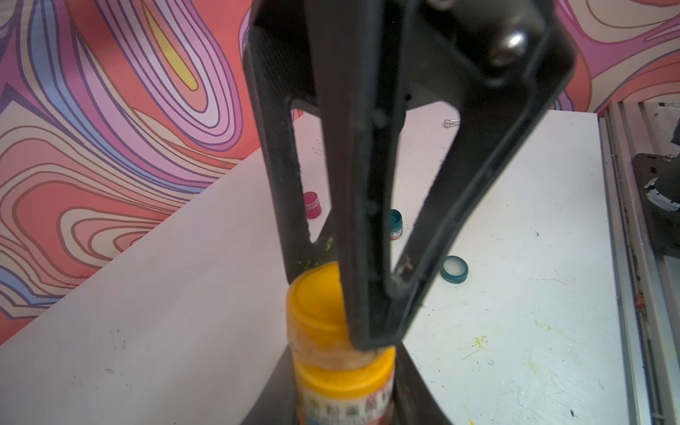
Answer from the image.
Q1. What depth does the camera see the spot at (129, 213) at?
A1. Roughly 46.5 centimetres from the viewpoint.

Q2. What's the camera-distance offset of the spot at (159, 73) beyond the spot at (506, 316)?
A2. My estimate is 18.7 centimetres.

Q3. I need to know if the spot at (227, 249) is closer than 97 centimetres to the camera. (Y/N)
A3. Y

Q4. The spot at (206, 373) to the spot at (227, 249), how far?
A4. ~18.2 centimetres

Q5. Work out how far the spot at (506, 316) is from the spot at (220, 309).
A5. Approximately 36.4 centimetres.

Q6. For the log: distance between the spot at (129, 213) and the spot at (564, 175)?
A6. Around 79.1 centimetres.

